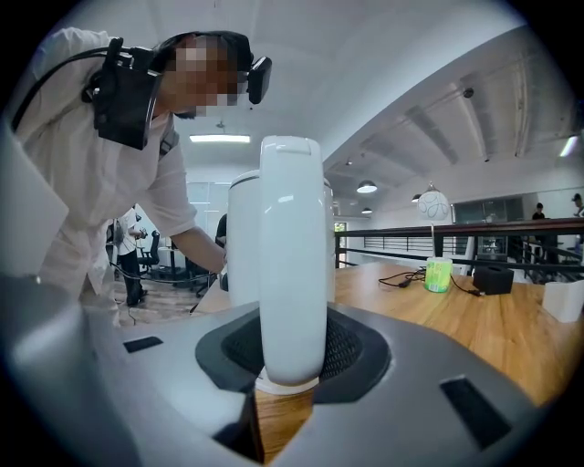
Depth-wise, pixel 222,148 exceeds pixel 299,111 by 57 centimetres.
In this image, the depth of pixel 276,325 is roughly 6 centimetres.
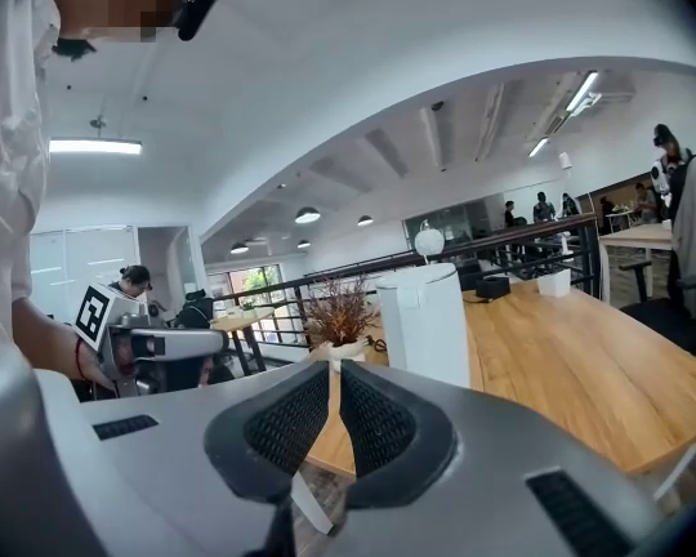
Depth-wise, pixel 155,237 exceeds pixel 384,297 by 219 centimetres.
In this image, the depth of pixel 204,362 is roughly 18 centimetres.
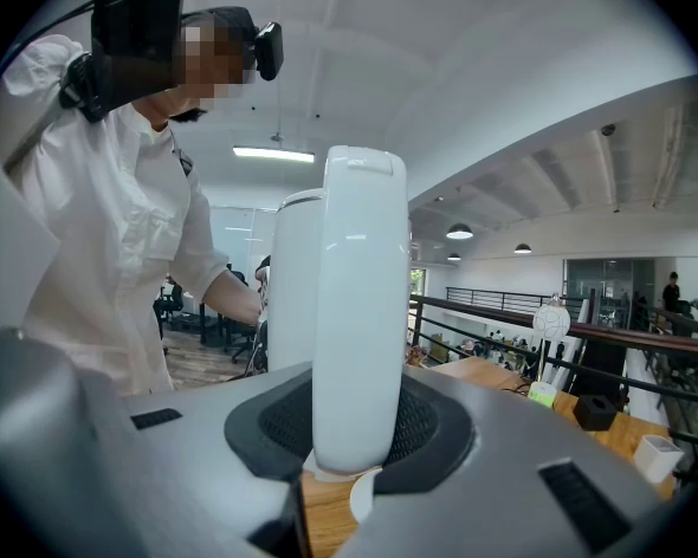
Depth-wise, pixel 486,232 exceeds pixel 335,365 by 501 centimetres.
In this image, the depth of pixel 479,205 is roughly 386 centimetres.
